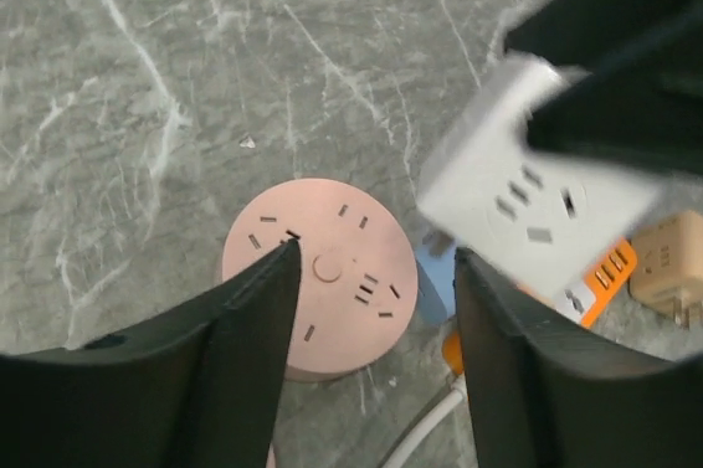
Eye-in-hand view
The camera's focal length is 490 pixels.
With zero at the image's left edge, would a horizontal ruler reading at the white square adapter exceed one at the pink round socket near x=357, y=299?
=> yes
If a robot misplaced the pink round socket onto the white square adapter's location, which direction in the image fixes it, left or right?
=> left
